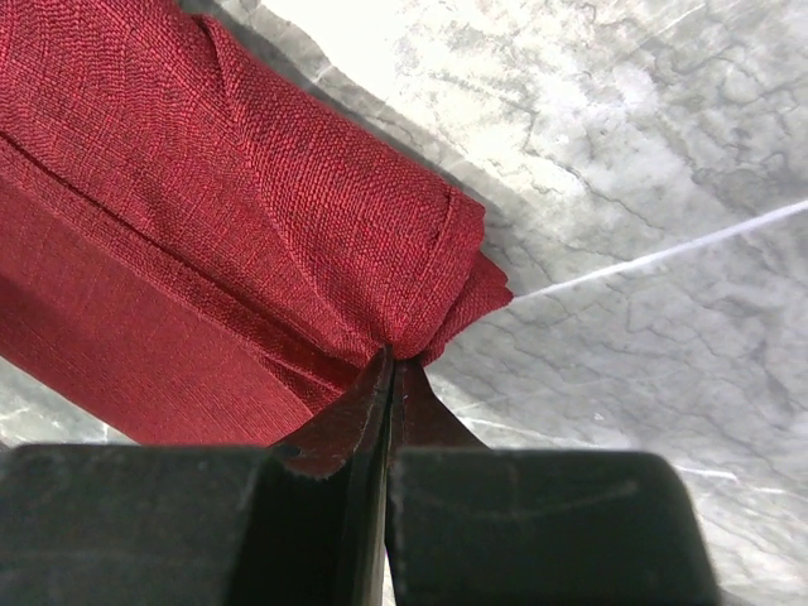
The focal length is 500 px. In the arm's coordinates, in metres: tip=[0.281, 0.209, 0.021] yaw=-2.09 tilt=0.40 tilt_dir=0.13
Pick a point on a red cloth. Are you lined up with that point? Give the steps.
Red cloth: pixel (215, 245)
Where the gripper would land: (404, 343)
Error right in the image ≈ -0.052 m
Error up in the image ≈ 0.033 m
Image right, in the arm's axes = (cos(yaw), sin(yaw)) = (cos(-2.09), sin(-2.09)) = (-0.496, -0.868)
Image up, in the arm's axes = (-sin(yaw), cos(yaw)) = (0.868, -0.496)
Move = error right × image right + error up × image up = -0.052 × (-0.496, -0.868) + 0.033 × (0.868, -0.496) = (0.054, 0.029) m
Goal = tip + move = (0.281, 0.209) + (0.054, 0.029) = (0.335, 0.238) m
Length of the move = √(0.054² + 0.029²) = 0.061 m
Lined up (within 0.02 m)? 0.061 ≥ 0.02, so no
